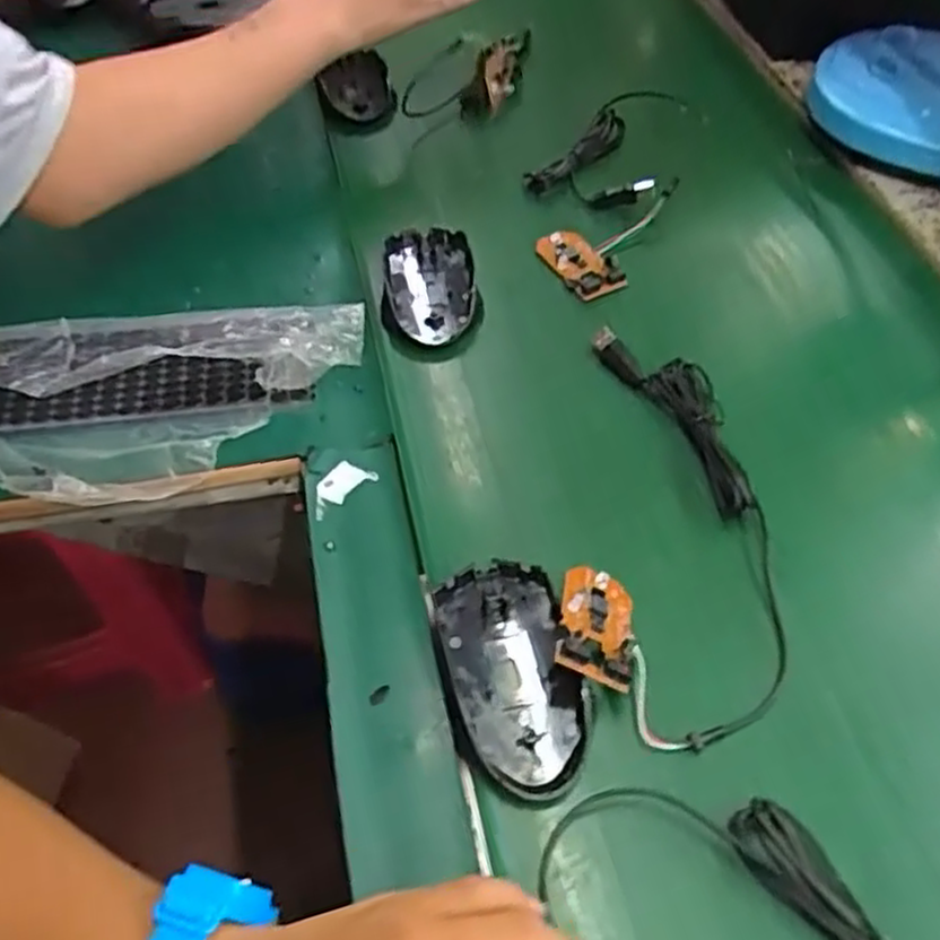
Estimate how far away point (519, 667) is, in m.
0.379
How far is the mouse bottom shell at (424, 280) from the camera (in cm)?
56.6
